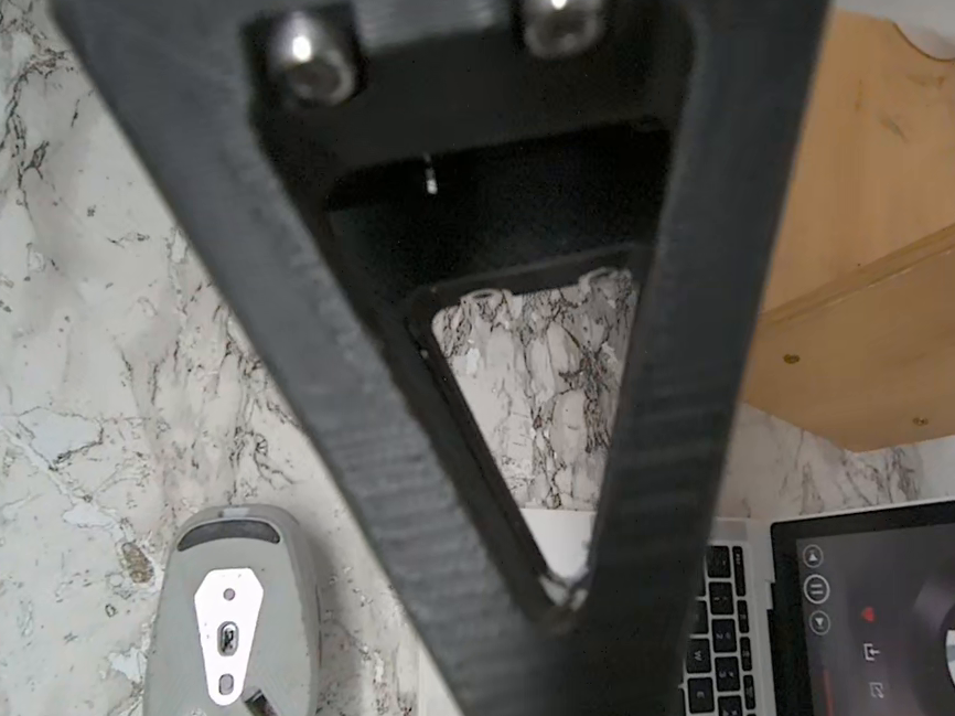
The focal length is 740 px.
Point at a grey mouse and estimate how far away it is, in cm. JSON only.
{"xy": [235, 629], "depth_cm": 29.0}
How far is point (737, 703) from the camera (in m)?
0.41
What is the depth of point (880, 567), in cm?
38.5
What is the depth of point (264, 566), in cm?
29.7
